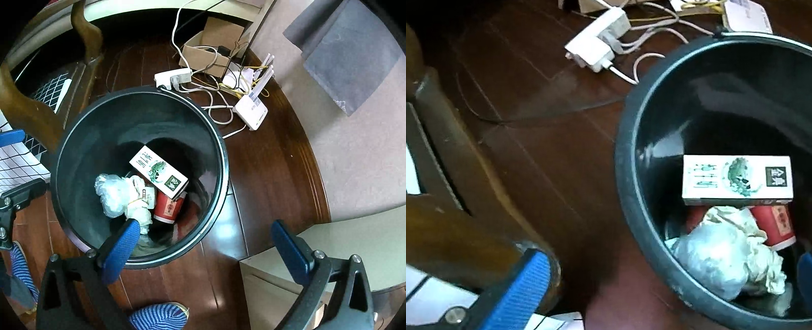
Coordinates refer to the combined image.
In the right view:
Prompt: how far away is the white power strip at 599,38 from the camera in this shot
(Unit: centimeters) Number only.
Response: 52.5

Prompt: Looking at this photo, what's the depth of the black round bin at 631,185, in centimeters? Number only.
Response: 18.1

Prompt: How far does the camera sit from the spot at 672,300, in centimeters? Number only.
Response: 36.2

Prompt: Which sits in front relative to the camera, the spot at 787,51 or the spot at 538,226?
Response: spot at 787,51

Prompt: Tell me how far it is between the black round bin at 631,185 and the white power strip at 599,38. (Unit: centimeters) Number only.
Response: 42.5

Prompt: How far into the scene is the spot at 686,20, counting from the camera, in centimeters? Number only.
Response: 57.6

